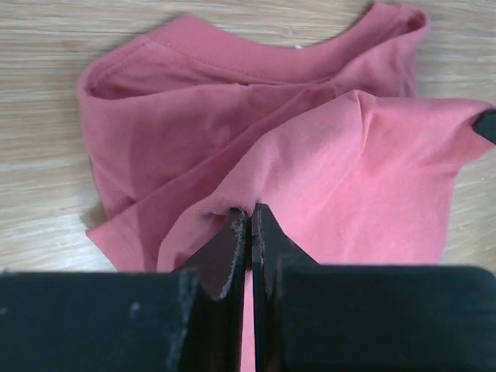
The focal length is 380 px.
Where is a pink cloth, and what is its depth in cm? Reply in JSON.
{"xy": [206, 122], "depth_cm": 22.0}
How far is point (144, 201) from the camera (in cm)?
20.6
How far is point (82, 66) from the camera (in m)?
0.191
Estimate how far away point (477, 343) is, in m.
0.030
